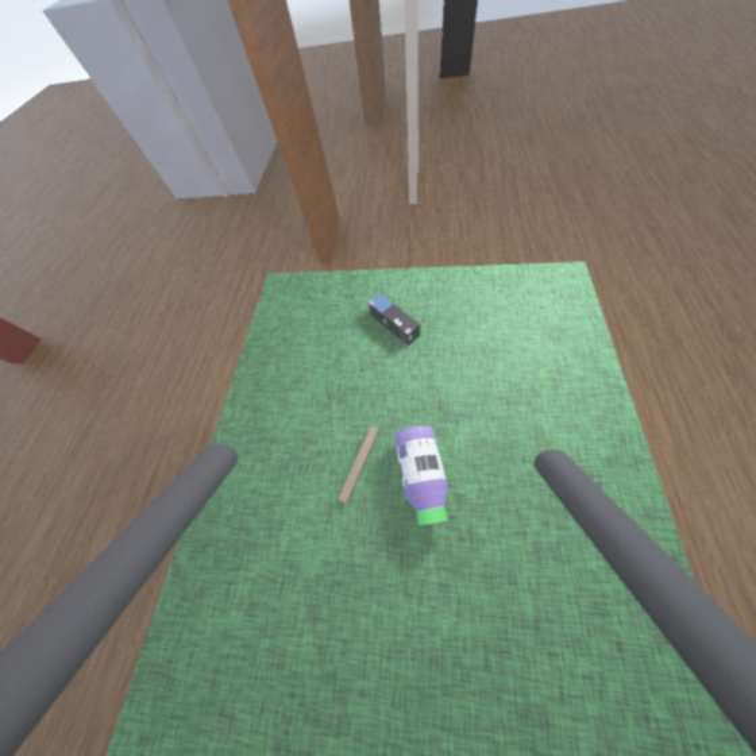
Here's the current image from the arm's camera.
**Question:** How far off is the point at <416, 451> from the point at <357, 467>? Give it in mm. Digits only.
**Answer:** 83

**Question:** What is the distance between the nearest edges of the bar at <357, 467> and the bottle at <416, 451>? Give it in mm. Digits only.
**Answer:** 28

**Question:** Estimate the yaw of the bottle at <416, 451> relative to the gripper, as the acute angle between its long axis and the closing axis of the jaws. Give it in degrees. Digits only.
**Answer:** 80

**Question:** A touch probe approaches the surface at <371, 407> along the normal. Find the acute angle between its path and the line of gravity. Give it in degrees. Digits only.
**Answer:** 0

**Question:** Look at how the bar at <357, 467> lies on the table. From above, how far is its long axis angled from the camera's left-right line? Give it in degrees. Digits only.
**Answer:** 67

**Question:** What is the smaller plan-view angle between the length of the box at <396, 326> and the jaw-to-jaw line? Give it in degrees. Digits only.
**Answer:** 47

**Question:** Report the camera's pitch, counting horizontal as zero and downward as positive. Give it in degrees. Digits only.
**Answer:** 62

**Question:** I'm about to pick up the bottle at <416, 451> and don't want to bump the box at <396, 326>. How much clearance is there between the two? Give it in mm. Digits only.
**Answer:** 139

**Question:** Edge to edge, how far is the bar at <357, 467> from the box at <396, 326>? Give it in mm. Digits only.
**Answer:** 135

